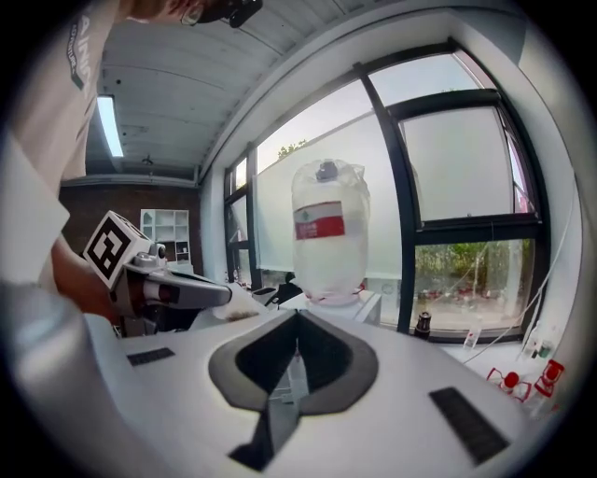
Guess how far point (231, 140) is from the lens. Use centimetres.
~170.5 centimetres
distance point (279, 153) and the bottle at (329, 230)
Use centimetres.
~156.0 centimetres
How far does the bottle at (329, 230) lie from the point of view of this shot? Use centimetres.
~38.7 centimetres
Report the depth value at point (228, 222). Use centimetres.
~243.0 centimetres
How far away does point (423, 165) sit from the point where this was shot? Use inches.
~25.5 inches
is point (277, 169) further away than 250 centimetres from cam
no
